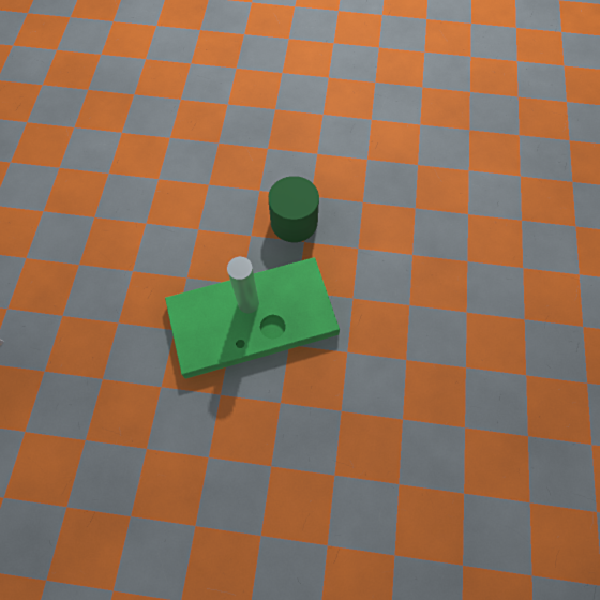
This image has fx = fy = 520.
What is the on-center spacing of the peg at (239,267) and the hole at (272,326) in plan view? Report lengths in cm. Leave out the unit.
2.6
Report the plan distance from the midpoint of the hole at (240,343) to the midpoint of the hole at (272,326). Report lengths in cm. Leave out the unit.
2.6
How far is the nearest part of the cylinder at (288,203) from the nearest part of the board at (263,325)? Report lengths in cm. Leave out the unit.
2.2
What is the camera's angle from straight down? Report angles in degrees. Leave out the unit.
22
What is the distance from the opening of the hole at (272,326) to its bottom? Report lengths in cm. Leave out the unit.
0.6
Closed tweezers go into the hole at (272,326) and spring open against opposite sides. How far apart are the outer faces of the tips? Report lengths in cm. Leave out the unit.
1.9
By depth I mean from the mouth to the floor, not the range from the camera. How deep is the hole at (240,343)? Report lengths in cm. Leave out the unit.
0.4
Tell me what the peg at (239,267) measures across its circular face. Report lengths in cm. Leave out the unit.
1.6
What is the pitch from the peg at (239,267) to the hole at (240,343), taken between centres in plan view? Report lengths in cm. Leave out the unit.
3.1
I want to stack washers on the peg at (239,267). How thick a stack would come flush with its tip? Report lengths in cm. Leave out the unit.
6.1
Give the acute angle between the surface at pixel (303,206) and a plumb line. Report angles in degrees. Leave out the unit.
90
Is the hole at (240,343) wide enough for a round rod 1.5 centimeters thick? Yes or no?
No.
